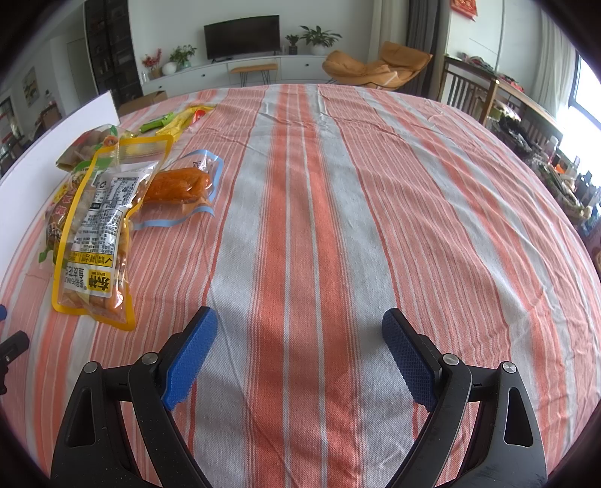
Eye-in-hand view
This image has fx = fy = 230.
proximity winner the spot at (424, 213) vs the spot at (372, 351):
spot at (372, 351)
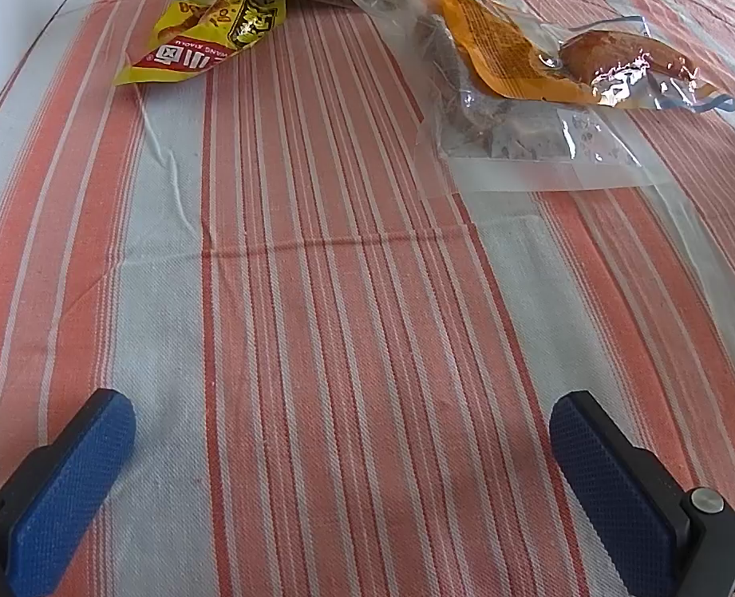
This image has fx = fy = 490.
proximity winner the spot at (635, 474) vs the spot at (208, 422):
spot at (635, 474)
